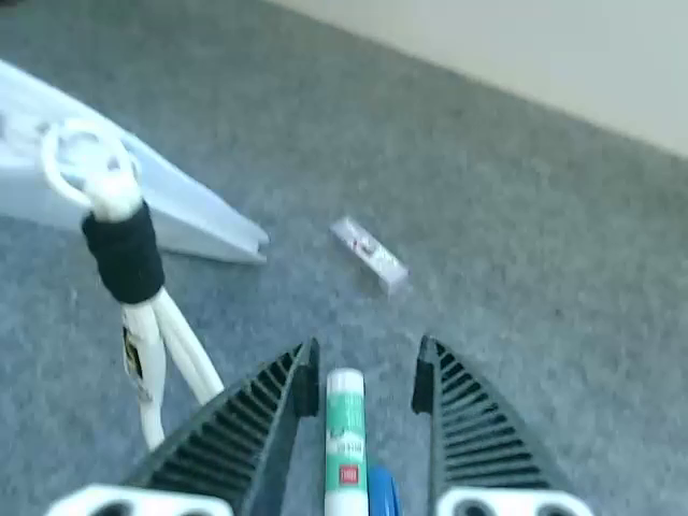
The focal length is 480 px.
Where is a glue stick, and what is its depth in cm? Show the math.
Pixel: (344, 431)
Endpoints: (326, 441), (364, 441)
Size in the image = 364 - 326 = 38 px
True size ≈ 1.8 cm
Depth = focal length × true size / size in the image = 480 × 1.8 / 38 = 22.7 cm
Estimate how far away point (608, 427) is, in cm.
25.2
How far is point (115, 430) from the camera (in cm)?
24.4
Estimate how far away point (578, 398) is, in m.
0.261
